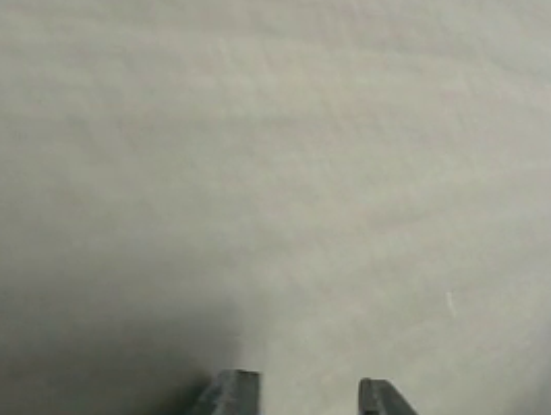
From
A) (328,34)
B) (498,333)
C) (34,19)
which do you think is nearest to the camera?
(34,19)

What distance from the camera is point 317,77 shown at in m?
0.163

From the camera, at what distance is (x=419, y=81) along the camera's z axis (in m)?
0.204

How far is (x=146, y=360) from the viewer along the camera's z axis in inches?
5.09

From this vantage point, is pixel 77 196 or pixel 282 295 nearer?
pixel 77 196

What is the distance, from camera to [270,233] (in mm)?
155

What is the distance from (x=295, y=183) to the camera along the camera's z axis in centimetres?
16.1

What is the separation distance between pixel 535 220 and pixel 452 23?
0.374ft

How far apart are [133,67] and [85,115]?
0.011 metres

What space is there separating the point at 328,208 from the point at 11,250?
0.081m

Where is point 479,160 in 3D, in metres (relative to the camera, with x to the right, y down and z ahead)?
(0.062, -0.014, 0.246)

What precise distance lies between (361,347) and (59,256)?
9.8cm

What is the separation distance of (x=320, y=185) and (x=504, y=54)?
0.112 m

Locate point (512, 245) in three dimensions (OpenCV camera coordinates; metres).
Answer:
(0.084, 0.014, 0.283)

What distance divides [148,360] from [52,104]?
0.044 metres

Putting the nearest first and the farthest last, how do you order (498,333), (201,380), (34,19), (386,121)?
(34,19)
(201,380)
(386,121)
(498,333)

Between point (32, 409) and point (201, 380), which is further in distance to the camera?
point (201, 380)

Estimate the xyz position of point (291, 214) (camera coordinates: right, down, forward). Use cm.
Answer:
(0.3, 0.2, 16.0)

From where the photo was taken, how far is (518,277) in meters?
0.295

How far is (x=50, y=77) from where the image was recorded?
4.29 inches

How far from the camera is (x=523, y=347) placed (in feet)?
1.022

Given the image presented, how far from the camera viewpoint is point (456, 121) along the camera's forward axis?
0.743 feet

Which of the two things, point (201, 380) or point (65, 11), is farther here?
point (201, 380)
